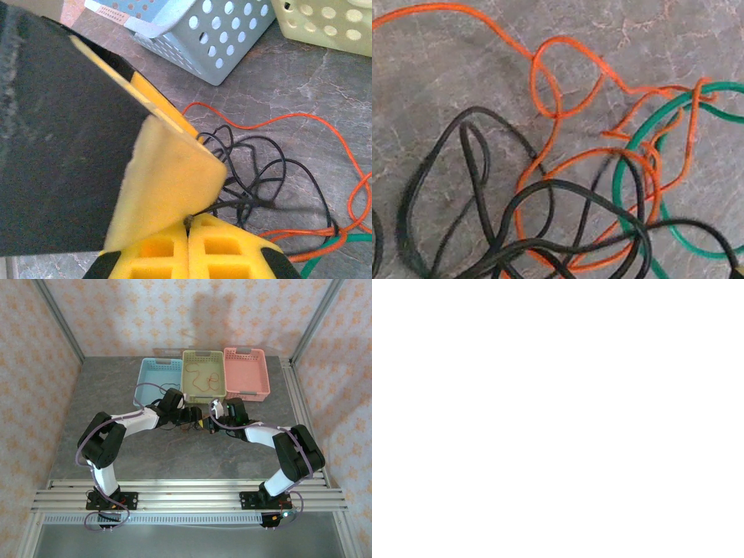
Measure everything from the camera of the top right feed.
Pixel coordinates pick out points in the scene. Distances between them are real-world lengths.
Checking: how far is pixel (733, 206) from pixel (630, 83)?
About 0.110 meters
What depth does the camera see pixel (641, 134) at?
About 0.201 meters
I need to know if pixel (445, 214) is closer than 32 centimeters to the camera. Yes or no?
Yes
